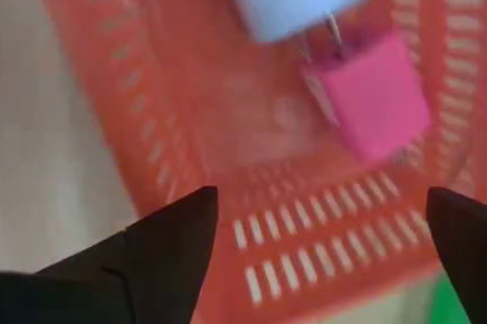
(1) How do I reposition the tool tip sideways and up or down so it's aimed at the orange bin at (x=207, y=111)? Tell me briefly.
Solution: I'd say 4.2 centimetres to the left and 1.6 centimetres up.
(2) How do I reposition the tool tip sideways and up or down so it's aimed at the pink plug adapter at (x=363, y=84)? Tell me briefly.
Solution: I'd say 1.4 centimetres to the right and 3.0 centimetres up.
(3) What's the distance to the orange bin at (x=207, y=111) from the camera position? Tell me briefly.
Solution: 14.2 centimetres.
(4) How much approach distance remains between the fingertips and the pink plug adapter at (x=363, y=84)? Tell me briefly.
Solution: Around 2.4 centimetres to go.
